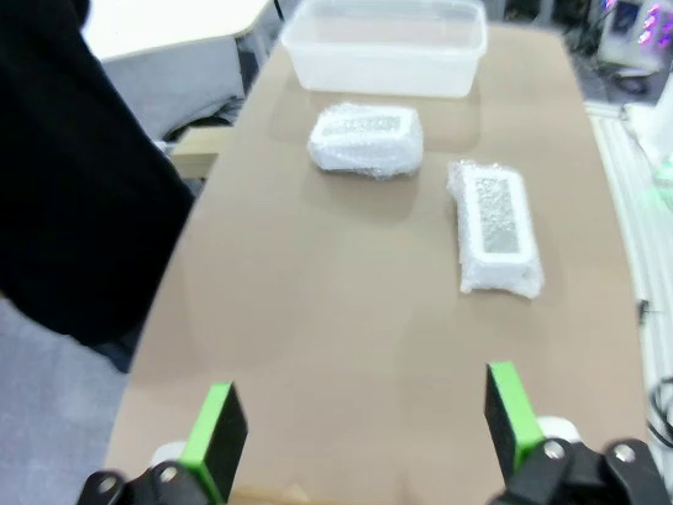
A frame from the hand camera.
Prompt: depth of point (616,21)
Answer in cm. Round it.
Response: It's 199 cm away.

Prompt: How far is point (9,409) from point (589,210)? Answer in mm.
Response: It comes to 2034 mm.

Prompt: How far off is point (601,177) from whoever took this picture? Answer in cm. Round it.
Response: That's 58 cm.

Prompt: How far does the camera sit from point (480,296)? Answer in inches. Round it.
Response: Roughly 20 in.

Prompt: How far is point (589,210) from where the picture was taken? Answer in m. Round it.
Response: Depth: 0.55 m.

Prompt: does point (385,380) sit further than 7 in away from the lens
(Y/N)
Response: Y

